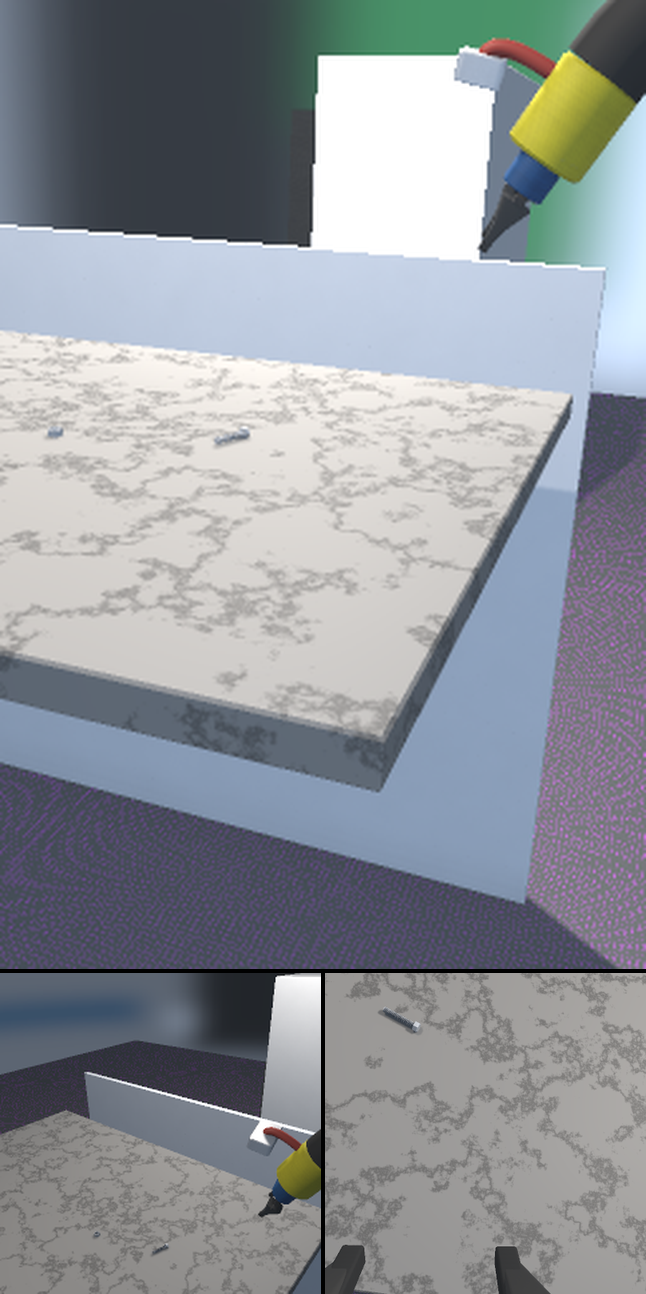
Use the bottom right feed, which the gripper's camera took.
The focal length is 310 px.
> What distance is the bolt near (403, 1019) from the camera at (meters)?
Roughly 0.33 meters.
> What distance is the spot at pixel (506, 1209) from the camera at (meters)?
Roughly 0.31 meters.
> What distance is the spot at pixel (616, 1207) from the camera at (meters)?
Roughly 0.34 meters.
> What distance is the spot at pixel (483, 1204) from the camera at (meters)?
Roughly 0.31 meters.
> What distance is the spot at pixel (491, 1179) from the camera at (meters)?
Roughly 0.32 meters.
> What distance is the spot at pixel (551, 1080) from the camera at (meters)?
Roughly 0.36 meters.
